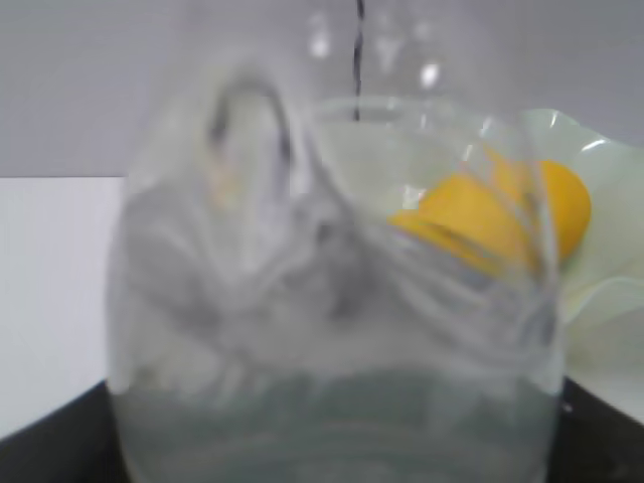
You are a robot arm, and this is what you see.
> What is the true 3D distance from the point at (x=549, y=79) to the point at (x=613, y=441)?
approx. 0.325 m
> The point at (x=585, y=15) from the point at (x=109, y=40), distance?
approx. 0.298 m
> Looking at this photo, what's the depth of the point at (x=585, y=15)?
approx. 0.319 m
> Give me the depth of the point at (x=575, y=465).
approx. 0.070 m
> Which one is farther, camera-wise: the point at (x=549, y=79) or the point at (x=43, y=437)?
the point at (x=549, y=79)
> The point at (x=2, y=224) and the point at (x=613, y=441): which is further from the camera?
the point at (x=2, y=224)
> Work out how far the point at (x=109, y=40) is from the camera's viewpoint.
approx. 0.301 m
